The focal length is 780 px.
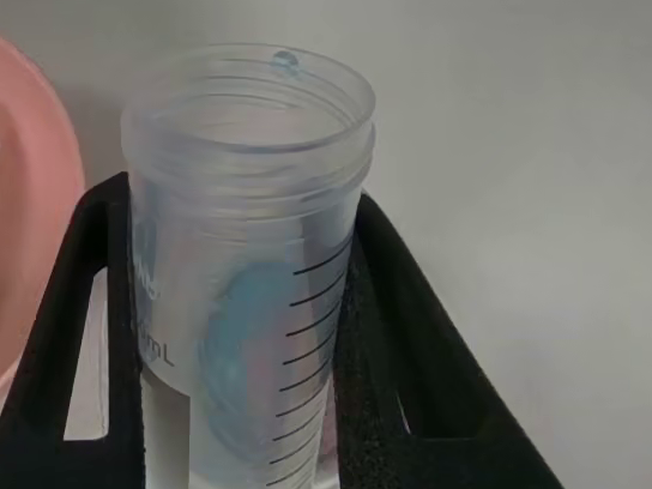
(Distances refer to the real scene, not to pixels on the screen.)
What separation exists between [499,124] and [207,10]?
129 millimetres

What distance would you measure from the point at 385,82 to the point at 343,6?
0.126ft

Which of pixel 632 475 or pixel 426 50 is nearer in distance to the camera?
pixel 632 475

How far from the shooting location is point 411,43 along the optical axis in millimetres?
326

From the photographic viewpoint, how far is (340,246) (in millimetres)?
107

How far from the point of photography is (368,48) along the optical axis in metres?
0.326

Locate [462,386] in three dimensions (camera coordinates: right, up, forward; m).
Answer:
(0.014, -0.015, 0.089)

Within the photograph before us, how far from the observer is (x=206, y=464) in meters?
0.115

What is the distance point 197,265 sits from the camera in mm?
102

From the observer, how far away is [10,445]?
7.5 centimetres

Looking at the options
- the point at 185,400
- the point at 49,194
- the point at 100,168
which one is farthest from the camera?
the point at 100,168

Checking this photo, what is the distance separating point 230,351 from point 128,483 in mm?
35

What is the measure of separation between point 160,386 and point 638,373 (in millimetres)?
230

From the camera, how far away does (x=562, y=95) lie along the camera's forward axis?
321mm

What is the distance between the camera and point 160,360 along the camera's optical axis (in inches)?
4.29

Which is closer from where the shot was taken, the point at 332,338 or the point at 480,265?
the point at 332,338

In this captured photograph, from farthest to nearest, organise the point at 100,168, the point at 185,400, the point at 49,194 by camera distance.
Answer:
the point at 100,168 > the point at 49,194 > the point at 185,400

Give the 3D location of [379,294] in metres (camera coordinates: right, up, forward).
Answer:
(0.006, -0.007, 0.107)

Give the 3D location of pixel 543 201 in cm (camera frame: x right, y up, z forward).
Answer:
(7.9, 1.6, 31.2)

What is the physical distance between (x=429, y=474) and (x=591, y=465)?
0.768 feet

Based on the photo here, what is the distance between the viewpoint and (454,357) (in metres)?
0.092

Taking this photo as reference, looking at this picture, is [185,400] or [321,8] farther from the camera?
[321,8]

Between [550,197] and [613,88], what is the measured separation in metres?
0.050
